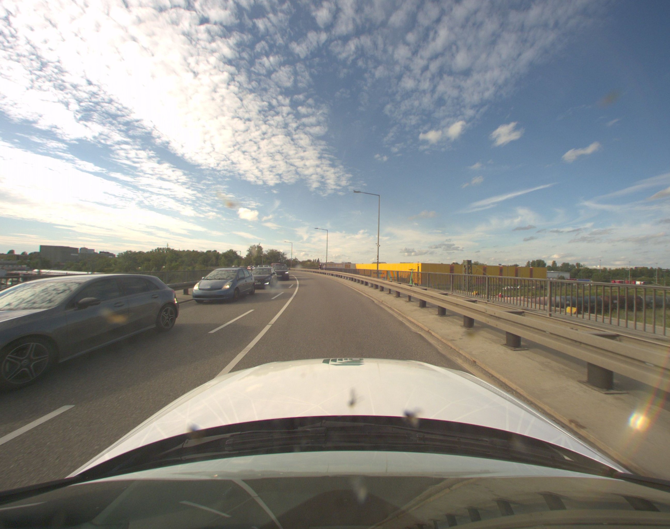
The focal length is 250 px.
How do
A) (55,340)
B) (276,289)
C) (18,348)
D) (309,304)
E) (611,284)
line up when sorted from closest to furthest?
(18,348) < (55,340) < (611,284) < (309,304) < (276,289)

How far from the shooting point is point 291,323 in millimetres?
6623

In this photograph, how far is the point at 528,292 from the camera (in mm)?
7227

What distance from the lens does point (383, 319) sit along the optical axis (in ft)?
22.6

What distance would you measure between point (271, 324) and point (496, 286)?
292 inches

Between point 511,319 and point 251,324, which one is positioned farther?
point 251,324

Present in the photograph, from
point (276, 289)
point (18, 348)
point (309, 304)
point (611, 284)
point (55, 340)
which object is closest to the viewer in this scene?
point (18, 348)

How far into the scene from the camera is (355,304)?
952cm

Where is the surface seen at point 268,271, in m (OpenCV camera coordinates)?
(-5.35, 0.66, 18.88)

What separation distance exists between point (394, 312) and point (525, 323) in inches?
183

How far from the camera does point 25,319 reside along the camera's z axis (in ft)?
10.8

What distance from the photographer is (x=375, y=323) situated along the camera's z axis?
21.4 feet

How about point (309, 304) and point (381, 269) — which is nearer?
point (309, 304)

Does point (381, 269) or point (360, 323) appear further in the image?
point (381, 269)

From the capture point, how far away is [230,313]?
8.01 meters

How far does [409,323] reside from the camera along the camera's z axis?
6.42m

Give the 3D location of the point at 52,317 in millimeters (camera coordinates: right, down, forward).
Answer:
(-4200, 786, 3659)

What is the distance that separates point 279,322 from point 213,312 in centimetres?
316

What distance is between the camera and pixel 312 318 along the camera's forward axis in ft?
23.4

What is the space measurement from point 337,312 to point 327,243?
42.8 meters

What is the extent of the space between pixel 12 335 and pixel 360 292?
39.2 ft

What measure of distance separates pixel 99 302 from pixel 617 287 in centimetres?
962

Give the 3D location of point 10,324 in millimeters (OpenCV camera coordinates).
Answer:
(-4313, 789, 3282)
